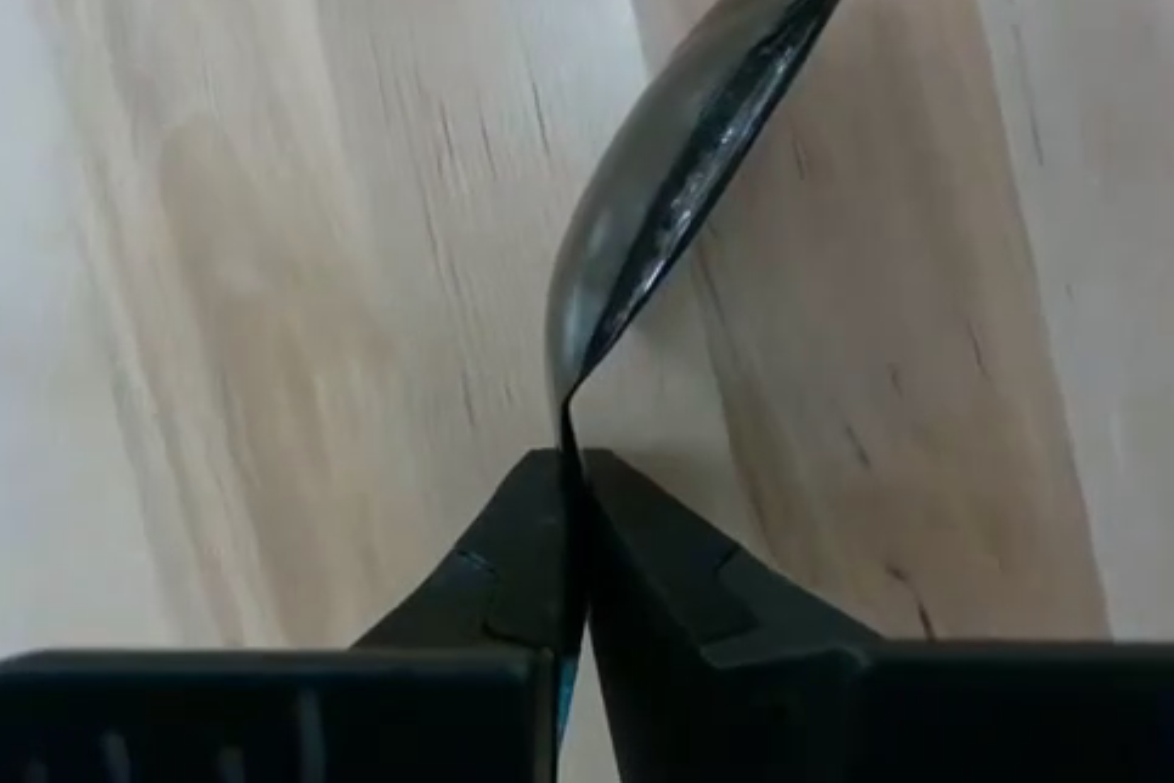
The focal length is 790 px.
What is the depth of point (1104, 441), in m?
0.106
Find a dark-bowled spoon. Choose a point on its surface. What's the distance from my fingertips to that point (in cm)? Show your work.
Where the fingertips would meet: at (573, 489), depth ≈ 11.0 cm
Dark-bowled spoon: at (693, 139), depth ≈ 8.7 cm
Forward = object depth − fingertip depth = 8.7 − 11.0 = -2.3 cm
Right of the fingertips ≈ 1.1 cm
Down from the fingertips ≈ -4.3 cm
Distance = √(forward² + right² + down²) = √((-2.3)² + 1.1² + (-4.3)²) = 5.0 cm
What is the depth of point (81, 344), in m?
0.119
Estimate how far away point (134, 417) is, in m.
0.119
